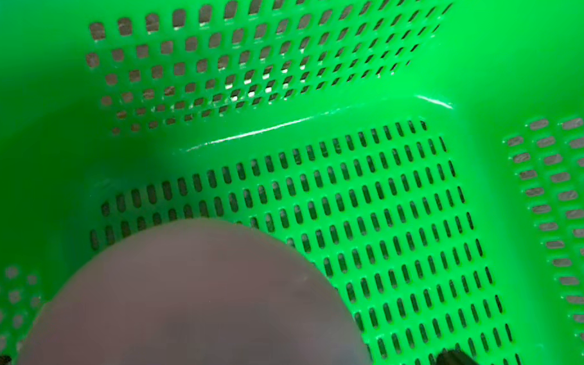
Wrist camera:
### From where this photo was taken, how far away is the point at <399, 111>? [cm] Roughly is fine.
21 centimeters

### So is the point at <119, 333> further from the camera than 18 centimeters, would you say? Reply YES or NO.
NO

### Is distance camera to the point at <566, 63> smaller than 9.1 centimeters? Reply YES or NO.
NO

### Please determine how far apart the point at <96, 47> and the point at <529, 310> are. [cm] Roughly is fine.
21 centimeters

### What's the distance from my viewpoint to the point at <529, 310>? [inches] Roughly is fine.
9 inches

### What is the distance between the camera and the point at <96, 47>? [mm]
109 millimeters

